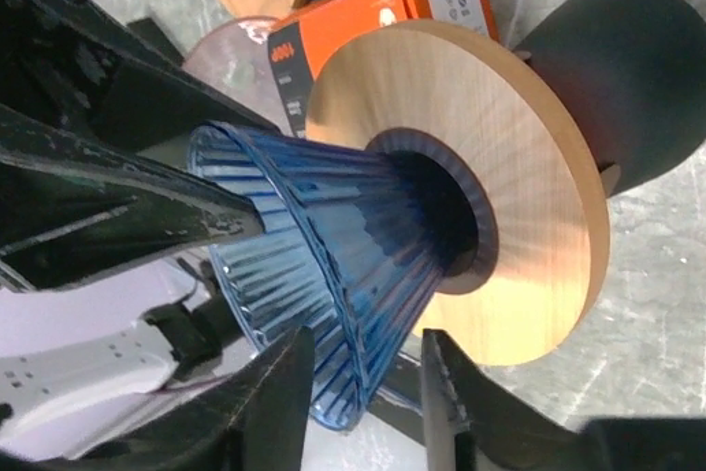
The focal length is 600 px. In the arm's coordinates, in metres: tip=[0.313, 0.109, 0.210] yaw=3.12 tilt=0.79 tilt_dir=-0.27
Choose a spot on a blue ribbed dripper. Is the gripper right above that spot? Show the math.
Blue ribbed dripper: pixel (342, 267)
Going straight down, the gripper lands at: (501, 241)
Error right in the image ~ -0.013 m
Error up in the image ~ 0.012 m (as if seen from straight overhead; perspective puts the point's pixel below the landing spot)
Image right, in the arm's axes = (cos(yaw), sin(yaw)) = (cos(3.12), sin(3.12)) = (-1.000, 0.022)
Image up, in the arm's axes = (-sin(yaw), cos(yaw)) = (-0.022, -1.000)
Move = error right * image right + error up * image up = -0.013 * (-1.000, 0.022) + 0.012 * (-0.022, -1.000) = (0.013, -0.012) m
Target = tip + move = (0.313, 0.109) + (0.013, -0.012) = (0.326, 0.097) m
Distance to move = sqrt(0.013**2 + (-0.012)**2) = 0.018 m
Lined up (within 0.02 m)? 0.018 < 0.02, so yes
